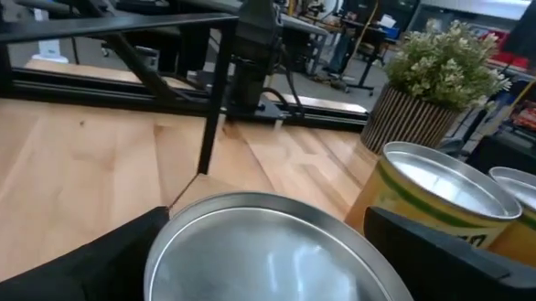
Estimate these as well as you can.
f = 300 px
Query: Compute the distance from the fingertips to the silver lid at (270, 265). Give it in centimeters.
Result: about 2.2 cm
